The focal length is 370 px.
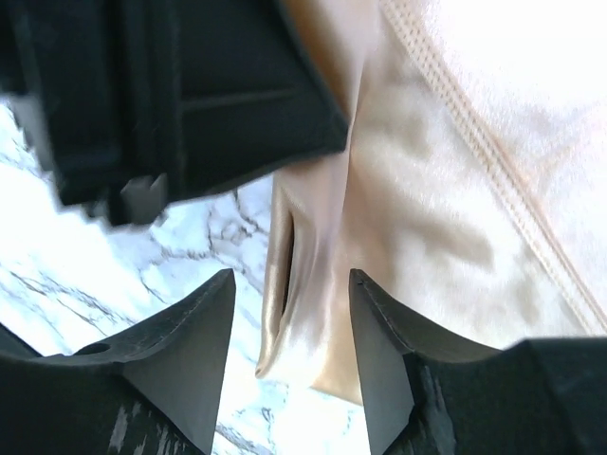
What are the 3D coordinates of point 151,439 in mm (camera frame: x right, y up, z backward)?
(-30, -41, -71)

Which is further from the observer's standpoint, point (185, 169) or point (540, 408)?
point (185, 169)

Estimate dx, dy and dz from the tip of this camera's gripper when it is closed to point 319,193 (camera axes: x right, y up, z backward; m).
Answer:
(0.012, 0.035, -0.011)

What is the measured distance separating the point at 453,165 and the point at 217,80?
0.09 m

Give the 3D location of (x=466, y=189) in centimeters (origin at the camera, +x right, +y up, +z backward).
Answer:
(6.3, 1.6, -14.6)

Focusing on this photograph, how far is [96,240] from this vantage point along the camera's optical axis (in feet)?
0.73

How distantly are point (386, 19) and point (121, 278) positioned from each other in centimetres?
20.4

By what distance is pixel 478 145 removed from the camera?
0.14m

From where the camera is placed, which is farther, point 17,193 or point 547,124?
point 17,193

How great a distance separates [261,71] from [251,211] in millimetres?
85

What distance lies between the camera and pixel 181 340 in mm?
86

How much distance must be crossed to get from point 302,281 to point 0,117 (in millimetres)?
193

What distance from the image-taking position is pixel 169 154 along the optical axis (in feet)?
0.27

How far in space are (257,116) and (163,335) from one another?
0.217 feet

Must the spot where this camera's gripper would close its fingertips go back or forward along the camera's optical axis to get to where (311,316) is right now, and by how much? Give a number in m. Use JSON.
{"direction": "forward", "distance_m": 0.038}

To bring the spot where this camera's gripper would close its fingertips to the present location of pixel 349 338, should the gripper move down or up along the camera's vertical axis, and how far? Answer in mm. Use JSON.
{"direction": "down", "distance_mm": 38}

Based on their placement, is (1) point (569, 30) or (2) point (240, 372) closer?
(1) point (569, 30)

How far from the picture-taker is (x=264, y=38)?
10.3 cm

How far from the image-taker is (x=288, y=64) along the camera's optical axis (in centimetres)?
11.2

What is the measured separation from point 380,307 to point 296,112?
67mm

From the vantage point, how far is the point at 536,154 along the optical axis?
0.439 ft

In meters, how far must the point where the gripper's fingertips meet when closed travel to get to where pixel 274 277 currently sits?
0.04

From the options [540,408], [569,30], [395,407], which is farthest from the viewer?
[569,30]

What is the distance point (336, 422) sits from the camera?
0.23 metres

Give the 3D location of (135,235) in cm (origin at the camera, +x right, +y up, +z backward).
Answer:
(-9.8, -0.3, -21.2)

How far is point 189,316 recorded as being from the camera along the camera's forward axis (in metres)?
0.10

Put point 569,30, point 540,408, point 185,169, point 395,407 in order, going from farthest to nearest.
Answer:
point 569,30 > point 185,169 > point 395,407 > point 540,408
